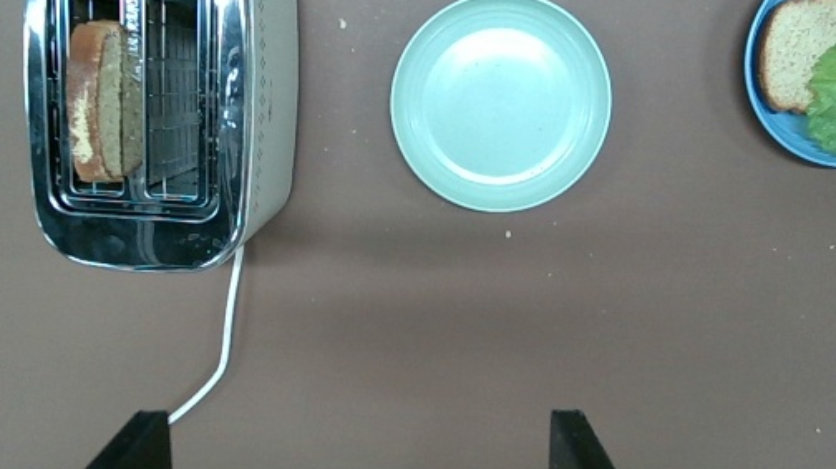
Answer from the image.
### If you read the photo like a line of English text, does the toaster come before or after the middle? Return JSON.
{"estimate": "before"}

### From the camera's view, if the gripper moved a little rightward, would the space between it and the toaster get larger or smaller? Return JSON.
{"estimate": "larger"}

